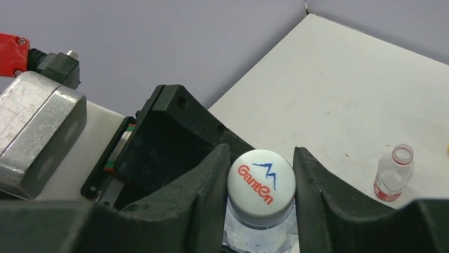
Question: In a horizontally mirrored copy of this shot, the small bottle at pixel x=395, y=168 sits on which side of the white cap at pixel x=261, y=175, right or left?
Answer: left

Question: Turn the picture a quarter turn counterclockwise: would the white cap at pixel x=261, y=175 be above or below the small bottle at pixel x=395, y=168?
Answer: below

